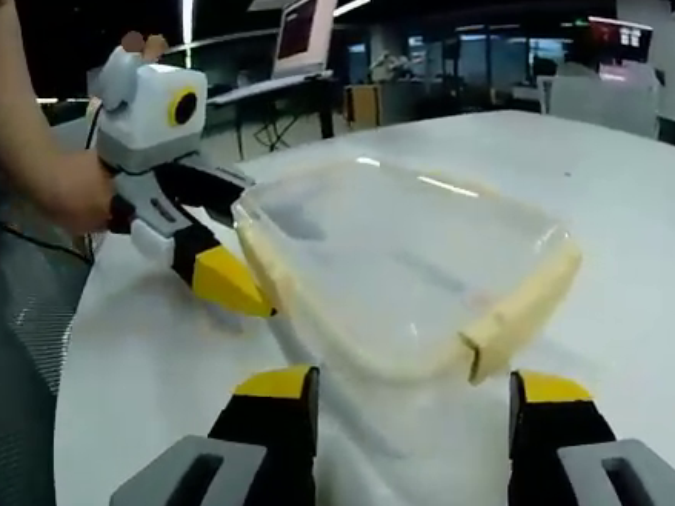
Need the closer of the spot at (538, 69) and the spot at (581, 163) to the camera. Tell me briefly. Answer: The spot at (581, 163) is nearer the lens.
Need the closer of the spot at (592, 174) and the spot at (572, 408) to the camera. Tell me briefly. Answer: The spot at (572, 408) is nearer the lens.
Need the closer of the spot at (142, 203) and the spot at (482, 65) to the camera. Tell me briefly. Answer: The spot at (142, 203) is nearer the lens.
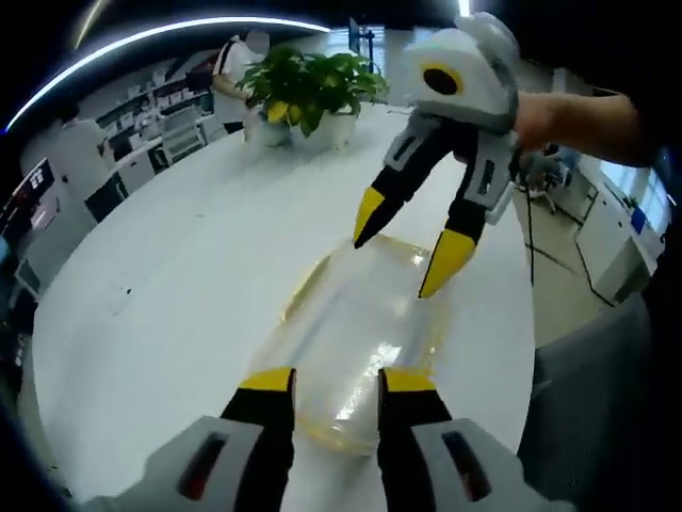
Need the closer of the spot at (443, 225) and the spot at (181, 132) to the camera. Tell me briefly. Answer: The spot at (443, 225) is nearer the lens.
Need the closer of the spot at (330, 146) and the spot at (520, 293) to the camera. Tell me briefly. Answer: The spot at (520, 293) is nearer the lens.
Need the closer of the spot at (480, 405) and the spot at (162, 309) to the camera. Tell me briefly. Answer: The spot at (480, 405) is nearer the lens.
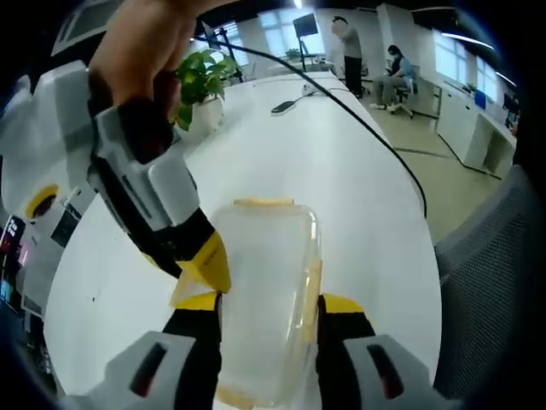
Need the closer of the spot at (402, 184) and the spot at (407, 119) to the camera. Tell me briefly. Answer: The spot at (402, 184) is nearer the lens.
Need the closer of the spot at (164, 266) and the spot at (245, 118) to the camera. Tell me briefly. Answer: The spot at (164, 266) is nearer the lens.
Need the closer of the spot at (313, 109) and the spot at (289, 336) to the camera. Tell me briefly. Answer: The spot at (289, 336) is nearer the lens.
